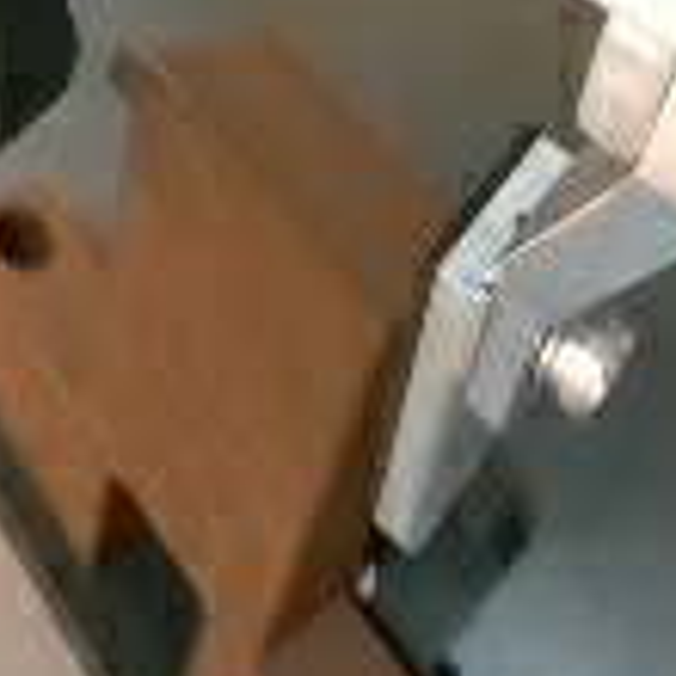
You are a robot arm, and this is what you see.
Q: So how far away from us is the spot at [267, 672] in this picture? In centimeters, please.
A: roughly 19.1 centimeters
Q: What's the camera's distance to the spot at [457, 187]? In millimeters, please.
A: roughly 250 millimeters
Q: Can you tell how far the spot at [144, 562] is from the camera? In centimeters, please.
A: roughly 23.4 centimeters
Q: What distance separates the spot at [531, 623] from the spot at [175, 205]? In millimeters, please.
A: roughly 112 millimeters
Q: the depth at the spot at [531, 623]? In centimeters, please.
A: roughly 22.6 centimeters
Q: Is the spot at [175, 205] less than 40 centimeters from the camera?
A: yes
